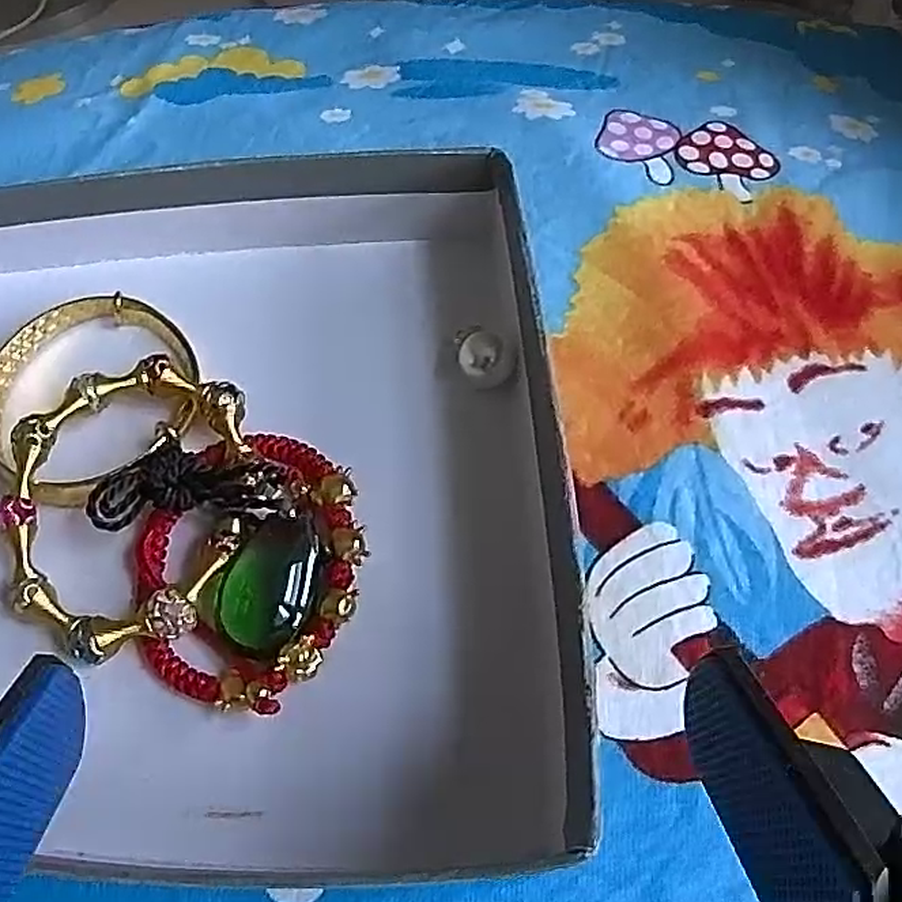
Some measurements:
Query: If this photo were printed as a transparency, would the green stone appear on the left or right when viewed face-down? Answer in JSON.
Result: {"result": "right"}
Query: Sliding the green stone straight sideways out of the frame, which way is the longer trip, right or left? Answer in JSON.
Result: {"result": "right"}
